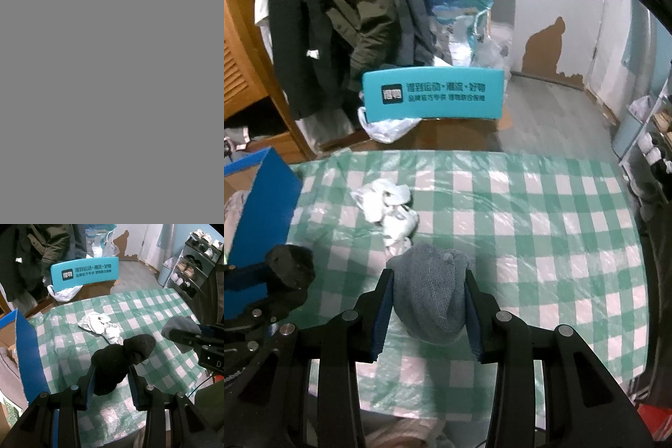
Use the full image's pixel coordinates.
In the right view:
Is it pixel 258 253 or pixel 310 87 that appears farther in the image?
pixel 310 87

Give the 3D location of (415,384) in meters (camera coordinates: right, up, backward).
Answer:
(-0.034, -0.190, -0.197)

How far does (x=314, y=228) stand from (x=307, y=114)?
44.1cm

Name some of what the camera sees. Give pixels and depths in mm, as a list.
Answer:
- grey sock (431, 293): 93 mm

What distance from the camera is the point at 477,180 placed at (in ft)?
1.090

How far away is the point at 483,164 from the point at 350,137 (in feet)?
2.072

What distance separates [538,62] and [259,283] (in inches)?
71.03

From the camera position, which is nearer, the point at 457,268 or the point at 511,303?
the point at 457,268

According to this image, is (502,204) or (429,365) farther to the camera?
(502,204)

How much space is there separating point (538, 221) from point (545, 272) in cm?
7.9

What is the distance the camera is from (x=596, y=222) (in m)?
0.300

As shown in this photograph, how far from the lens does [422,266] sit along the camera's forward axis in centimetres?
10.2

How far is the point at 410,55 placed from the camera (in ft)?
1.295

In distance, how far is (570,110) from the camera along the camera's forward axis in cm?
106.4

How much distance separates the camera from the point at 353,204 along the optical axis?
31.0 centimetres

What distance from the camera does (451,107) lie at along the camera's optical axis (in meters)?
0.466

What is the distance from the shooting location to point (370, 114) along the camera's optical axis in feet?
1.512

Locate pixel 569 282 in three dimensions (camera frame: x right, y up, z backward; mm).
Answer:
(179, -85, -267)
